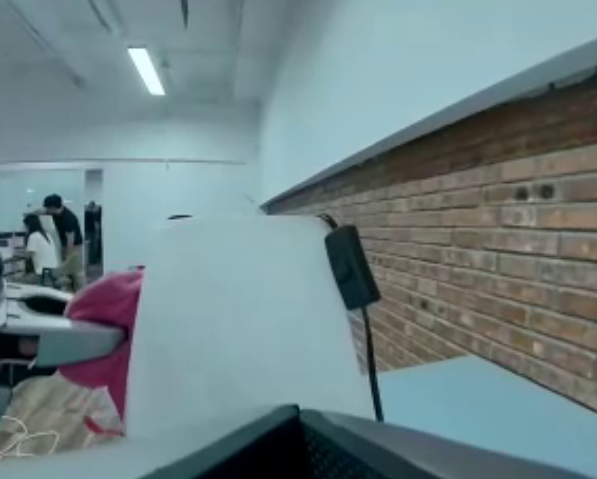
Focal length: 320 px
Say the depth of the cloth seen at column 119, row 300. Measure in cm. A rough figure will do. Answer: 24 cm
What is the true 3D distance from the point at column 26, row 140 to the cloth seen at column 119, row 300 in cm? A rough figure will do. Answer: 548 cm
Distance of the point at column 304, row 74 from camera < 500 cm? Return a boolean. Answer: true
For this image, is the point at column 256, row 119 less than 300 cm away from the camera? Return a boolean. Answer: false
Where along the depth axis is the point at column 243, row 49, counting from the camera in cm? A rough figure will do. Answer: 309 cm
Can you see whether the point at column 125, row 62 or the point at column 285, row 228 is farther from the camera? Answer: the point at column 125, row 62
How far does the camera sit from the point at column 26, row 140 in cm? A rough figure will do. Answer: 378 cm
